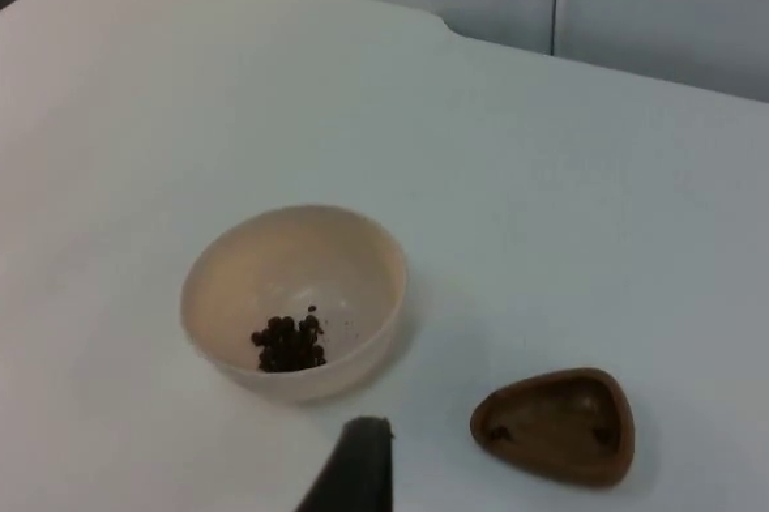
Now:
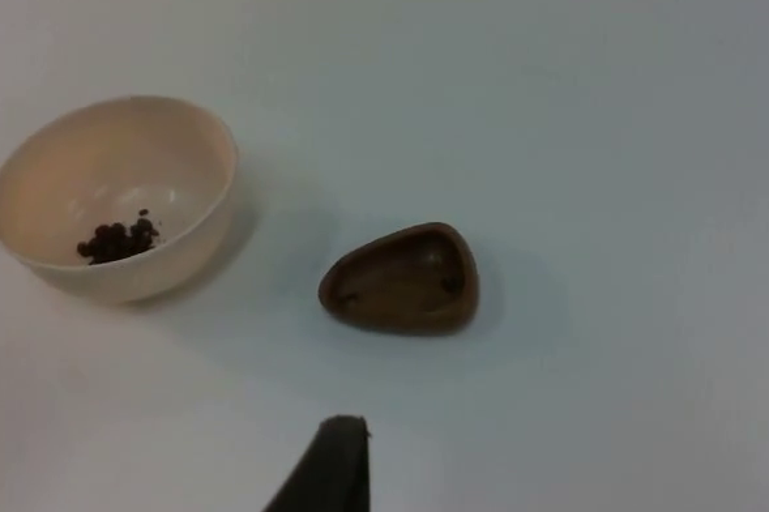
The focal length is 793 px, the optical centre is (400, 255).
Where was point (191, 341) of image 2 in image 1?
hidden
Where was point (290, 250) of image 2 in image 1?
[445, 368]
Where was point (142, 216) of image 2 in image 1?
[311, 312]
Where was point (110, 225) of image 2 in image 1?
[281, 318]
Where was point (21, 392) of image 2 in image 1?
[187, 477]
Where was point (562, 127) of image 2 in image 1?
[733, 274]
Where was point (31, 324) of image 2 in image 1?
[202, 409]
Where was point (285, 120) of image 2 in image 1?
[450, 231]
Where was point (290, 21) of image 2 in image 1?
[464, 127]
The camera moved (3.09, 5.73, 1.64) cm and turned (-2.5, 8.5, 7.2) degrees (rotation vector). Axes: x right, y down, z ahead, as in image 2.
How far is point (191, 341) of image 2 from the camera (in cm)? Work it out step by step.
In image 1: hidden, so can't triangulate
Depth: about 47.7 cm
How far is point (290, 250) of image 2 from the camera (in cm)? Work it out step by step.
In image 1: (445, 368)
Lens distortion: small
With the camera's turn undone = (445, 368) rotated by (2.5, -8.5, -7.2) degrees = (339, 334)
Parallax in y = 334 - 250 = 84 px
Pixels from centre = 334 - 255 = 79 px
Depth = (focal length * move down - pixels from centre * move ahead) / parallax = (793 * 5.73 - 79 * 1.64) / 84 = (4543.89 - 129.56) / 84 = 4414.33 / 84 = 52.6 cm
